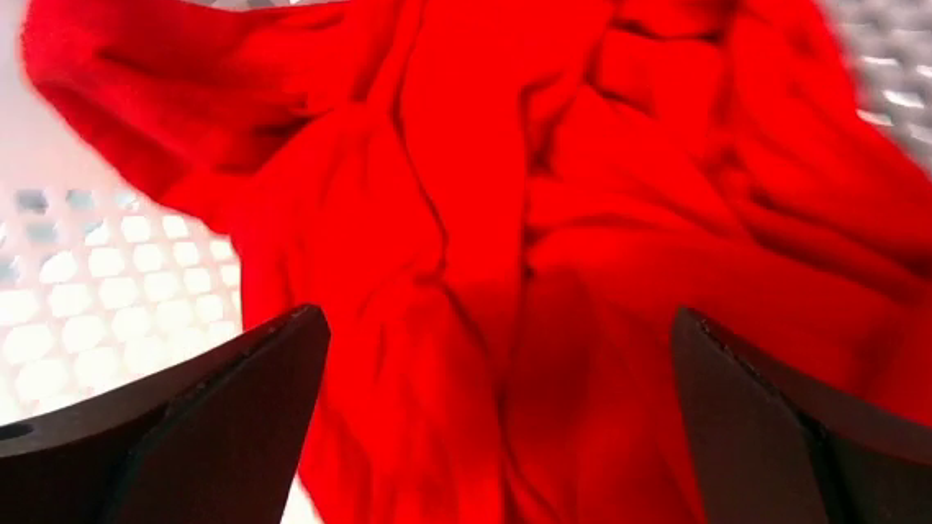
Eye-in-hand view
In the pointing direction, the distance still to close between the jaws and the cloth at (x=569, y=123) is 3 in.
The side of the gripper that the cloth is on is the right.
